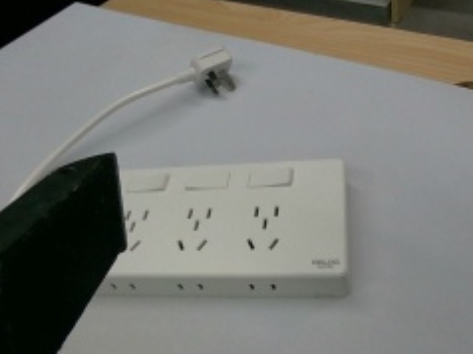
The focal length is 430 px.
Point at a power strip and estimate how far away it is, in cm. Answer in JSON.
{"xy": [235, 225], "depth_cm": 26.5}
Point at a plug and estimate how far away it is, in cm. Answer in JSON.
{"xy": [211, 64], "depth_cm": 38.8}
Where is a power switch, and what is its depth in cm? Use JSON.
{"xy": [267, 177], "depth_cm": 28.8}
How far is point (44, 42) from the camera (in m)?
0.549
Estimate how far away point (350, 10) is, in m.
1.530
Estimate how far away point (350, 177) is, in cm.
30.9
